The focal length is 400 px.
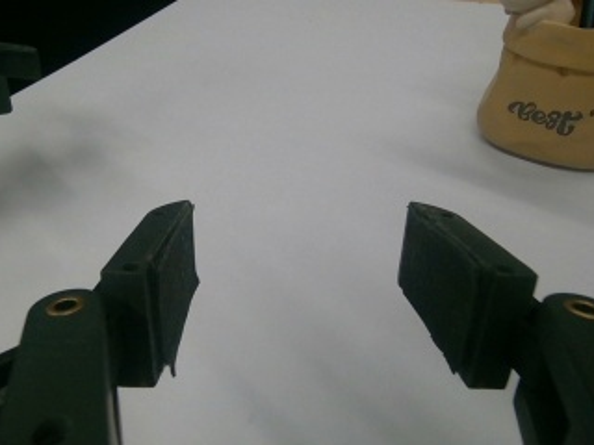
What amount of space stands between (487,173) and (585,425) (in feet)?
0.69

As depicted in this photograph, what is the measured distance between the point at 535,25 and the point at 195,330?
0.723 ft

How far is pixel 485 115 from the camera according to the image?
246mm

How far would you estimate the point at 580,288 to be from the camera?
188 millimetres

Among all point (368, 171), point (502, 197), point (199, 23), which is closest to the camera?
point (502, 197)

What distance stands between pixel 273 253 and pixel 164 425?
0.339 feet

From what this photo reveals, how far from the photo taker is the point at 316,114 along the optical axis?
31.8cm

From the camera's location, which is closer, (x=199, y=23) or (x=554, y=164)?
(x=554, y=164)

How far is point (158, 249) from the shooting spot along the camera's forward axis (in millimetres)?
77

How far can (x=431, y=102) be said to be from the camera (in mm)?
298

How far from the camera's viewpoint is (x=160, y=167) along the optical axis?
0.31 m

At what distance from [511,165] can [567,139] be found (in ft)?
0.11

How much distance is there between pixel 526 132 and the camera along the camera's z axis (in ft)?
0.74

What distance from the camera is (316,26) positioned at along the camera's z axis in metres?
0.42

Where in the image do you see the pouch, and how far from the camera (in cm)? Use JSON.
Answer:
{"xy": [580, 91], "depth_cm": 19.8}

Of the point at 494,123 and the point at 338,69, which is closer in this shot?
the point at 494,123

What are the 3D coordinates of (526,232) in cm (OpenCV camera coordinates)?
(11.5, 0.5, 21.2)

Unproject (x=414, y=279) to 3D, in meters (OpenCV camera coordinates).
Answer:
(0.029, 0.014, 0.101)
